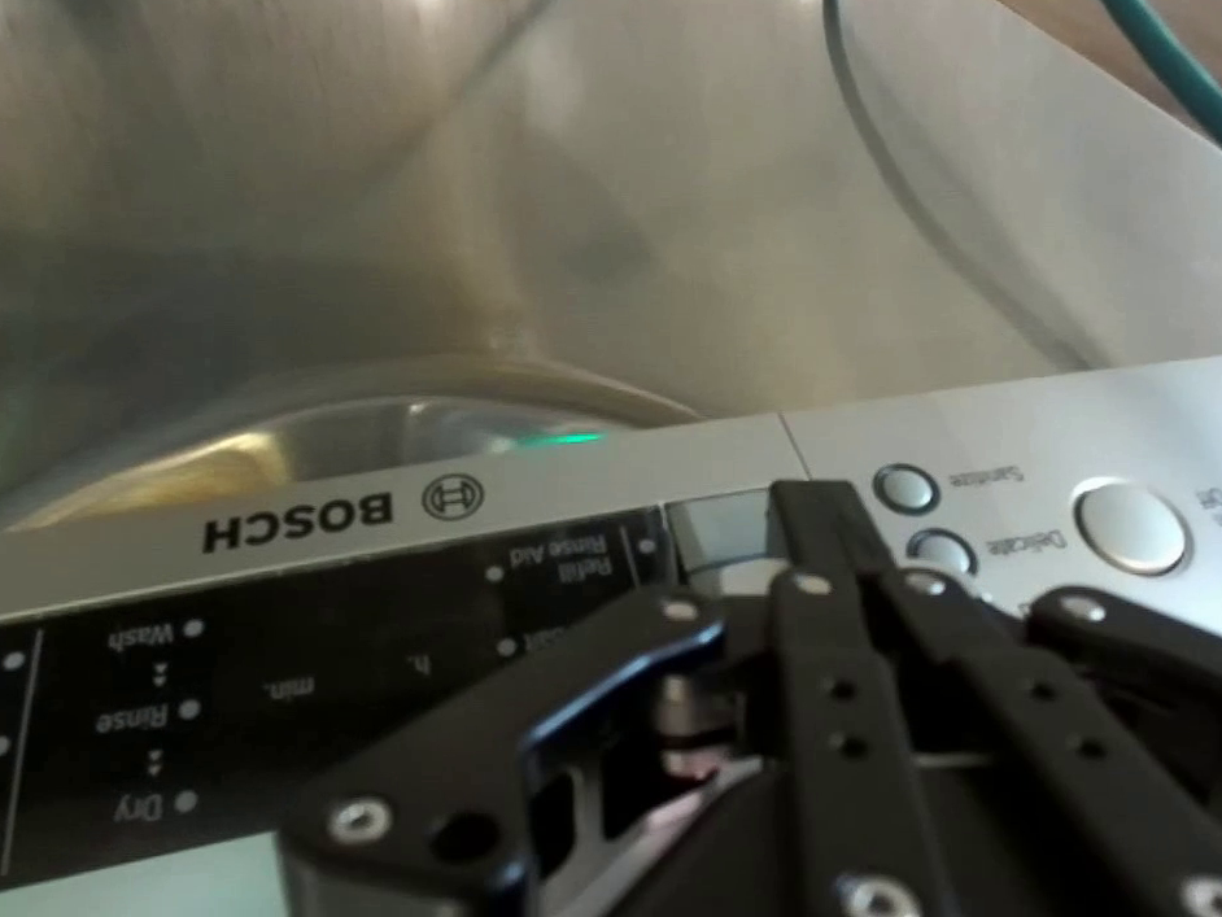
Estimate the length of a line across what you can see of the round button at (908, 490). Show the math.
Actual span ≈ 1.3 cm
Edges: (876, 474), (935, 504)
Apparent span = √((935 - 876)² + (504 - 474)²) = 66 px
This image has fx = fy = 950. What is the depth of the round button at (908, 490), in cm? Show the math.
Depth = focal length × actual span / apparent span = 950 × 1.3 / 66 = 18.7 cm
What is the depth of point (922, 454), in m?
0.196
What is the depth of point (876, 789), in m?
0.081
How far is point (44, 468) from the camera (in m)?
0.210
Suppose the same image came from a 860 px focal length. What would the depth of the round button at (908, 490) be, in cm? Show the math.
Depth = focal length × actual span / apparent span = 860 × 1.3 / 66 = 16.9 cm
